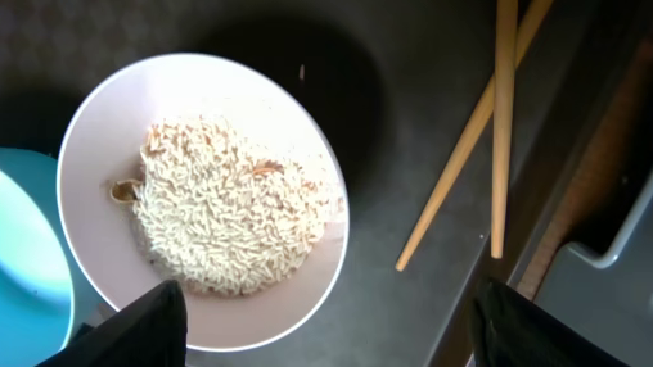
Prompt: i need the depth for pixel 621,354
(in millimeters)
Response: Around 139 millimeters

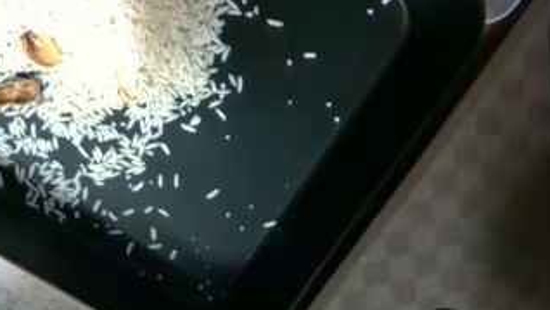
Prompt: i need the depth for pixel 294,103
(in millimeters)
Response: Around 255 millimeters

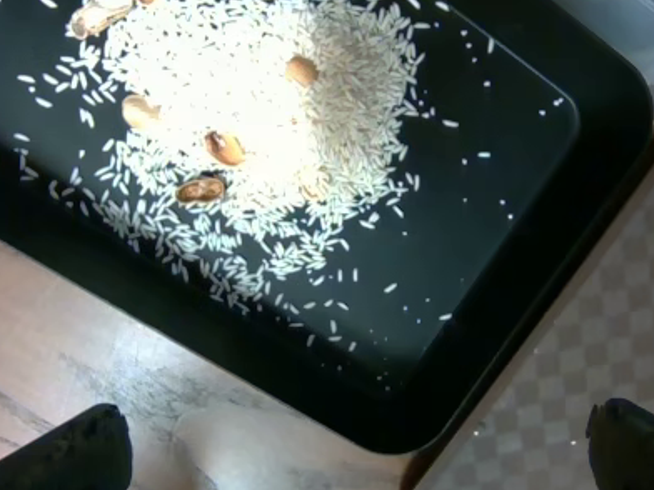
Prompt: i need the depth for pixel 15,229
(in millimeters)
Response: Around 219 millimeters

